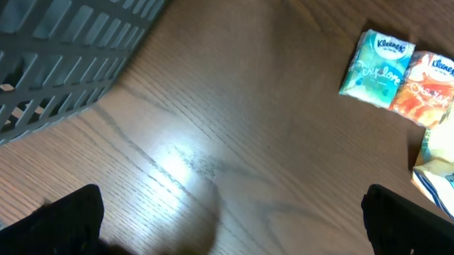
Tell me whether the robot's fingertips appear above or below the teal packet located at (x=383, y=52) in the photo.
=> below
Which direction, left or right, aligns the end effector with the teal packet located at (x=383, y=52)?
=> right
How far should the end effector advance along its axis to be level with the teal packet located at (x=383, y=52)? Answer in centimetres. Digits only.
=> 20.9
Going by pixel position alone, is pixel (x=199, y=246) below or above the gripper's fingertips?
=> below
